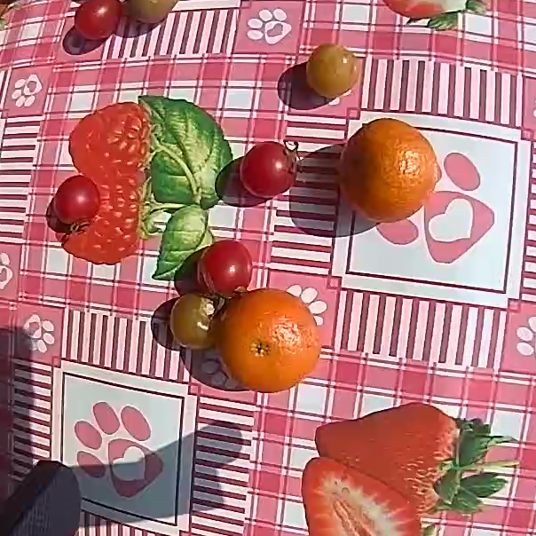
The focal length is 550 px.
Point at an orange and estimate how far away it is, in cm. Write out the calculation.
Position in the image: (268, 335)
Endpoints: (247, 291), (288, 388)
Size in the image = √((288 − 247)² + (388 − 291)²) = 105 px
Real size ≈ 3.8 cm
Depth = focal length × real size / size in the image = 550 × 3.8 / 105 = 19.9 cm
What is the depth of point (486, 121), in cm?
20.7
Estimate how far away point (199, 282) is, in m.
0.23
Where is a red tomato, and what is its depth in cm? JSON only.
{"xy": [96, 19], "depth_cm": 21.9}
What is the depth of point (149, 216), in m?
0.23
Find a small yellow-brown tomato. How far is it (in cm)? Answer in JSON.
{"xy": [332, 71], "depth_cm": 20.0}
